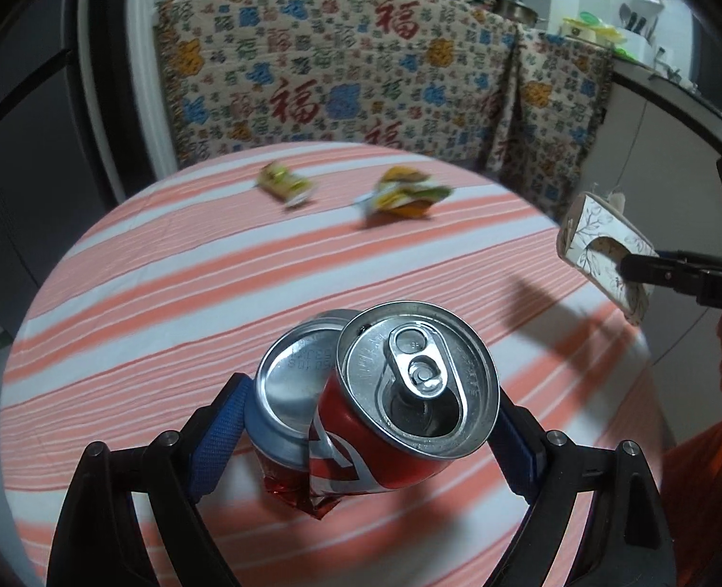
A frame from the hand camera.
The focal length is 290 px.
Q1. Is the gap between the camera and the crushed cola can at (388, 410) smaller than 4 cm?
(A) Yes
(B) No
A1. B

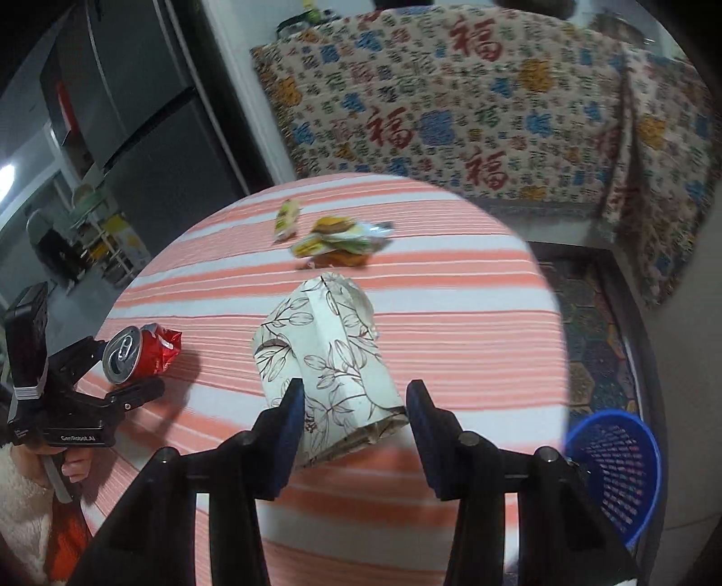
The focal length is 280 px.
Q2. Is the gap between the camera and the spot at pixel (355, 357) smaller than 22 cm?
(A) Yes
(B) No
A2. A

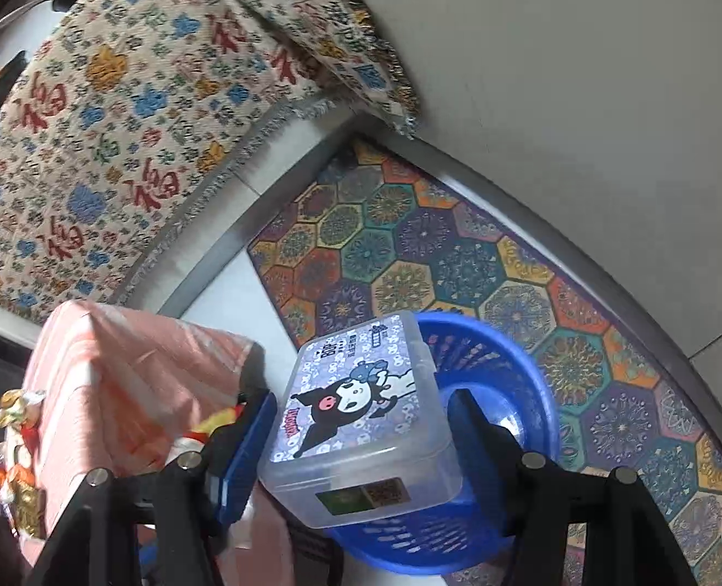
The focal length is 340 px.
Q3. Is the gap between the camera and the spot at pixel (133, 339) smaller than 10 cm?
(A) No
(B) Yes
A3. A

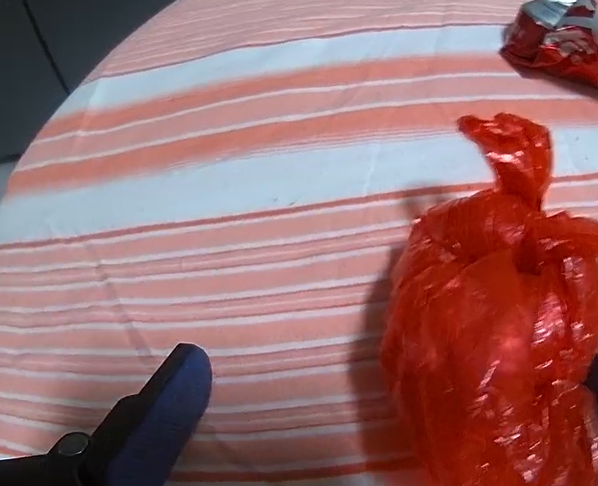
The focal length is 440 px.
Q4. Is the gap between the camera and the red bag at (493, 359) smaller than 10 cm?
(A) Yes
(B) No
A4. A

